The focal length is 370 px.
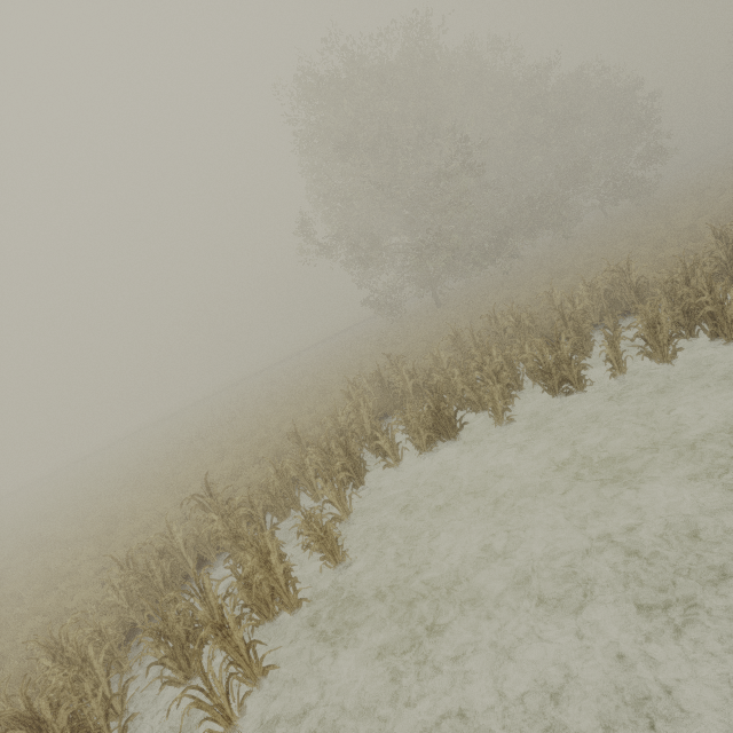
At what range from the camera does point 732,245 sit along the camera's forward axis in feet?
31.9

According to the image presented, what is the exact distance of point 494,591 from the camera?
5664mm

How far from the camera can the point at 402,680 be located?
5039 millimetres

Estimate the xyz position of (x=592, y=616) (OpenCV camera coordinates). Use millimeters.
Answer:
(2920, 3230, 4730)

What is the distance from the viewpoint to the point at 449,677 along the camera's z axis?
190 inches

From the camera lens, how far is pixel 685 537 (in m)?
5.14

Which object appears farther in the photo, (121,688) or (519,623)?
(121,688)

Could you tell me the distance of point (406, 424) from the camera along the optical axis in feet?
31.7

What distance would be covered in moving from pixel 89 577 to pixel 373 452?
29.4ft

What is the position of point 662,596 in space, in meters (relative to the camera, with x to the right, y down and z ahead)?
(3.71, 2.88, 4.60)

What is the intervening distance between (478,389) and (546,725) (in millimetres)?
6792

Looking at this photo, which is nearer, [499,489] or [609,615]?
[609,615]

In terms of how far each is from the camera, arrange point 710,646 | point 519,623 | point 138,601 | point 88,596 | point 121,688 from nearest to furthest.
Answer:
1. point 710,646
2. point 519,623
3. point 121,688
4. point 138,601
5. point 88,596

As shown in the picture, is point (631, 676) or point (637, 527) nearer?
point (631, 676)

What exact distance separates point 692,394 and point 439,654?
23.6 ft

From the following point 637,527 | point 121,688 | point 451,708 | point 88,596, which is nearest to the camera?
point 451,708

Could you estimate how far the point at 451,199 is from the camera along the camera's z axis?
2175 cm

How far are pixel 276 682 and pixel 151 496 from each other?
40.5 ft

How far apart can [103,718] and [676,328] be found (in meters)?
13.9

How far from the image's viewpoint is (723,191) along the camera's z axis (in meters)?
21.0

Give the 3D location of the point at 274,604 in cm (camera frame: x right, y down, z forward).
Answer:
(-152, 393, 606)
